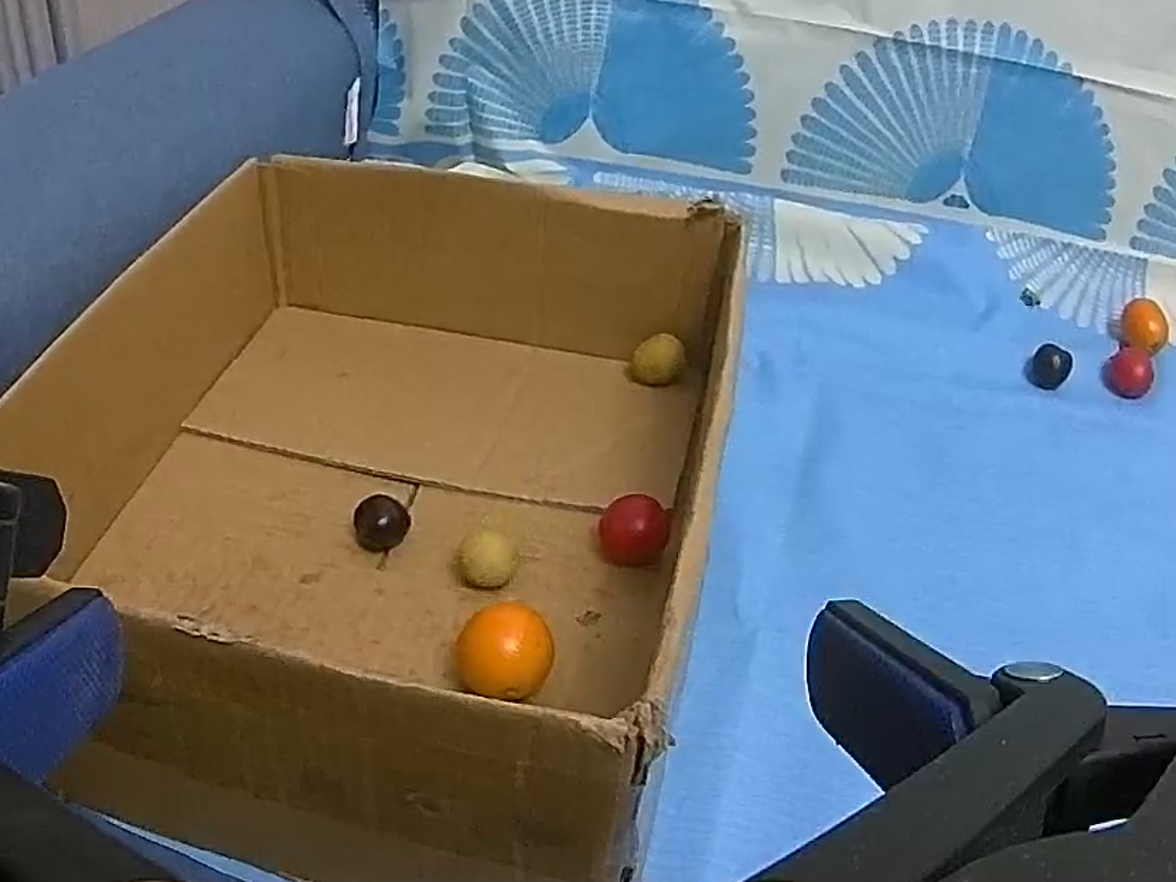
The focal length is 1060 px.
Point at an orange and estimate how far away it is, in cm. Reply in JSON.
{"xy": [504, 650], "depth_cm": 38.8}
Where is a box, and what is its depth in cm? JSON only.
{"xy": [338, 331], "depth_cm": 62.8}
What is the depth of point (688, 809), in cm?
39.0
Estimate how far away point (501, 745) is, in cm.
29.1
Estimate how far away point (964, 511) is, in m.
0.521
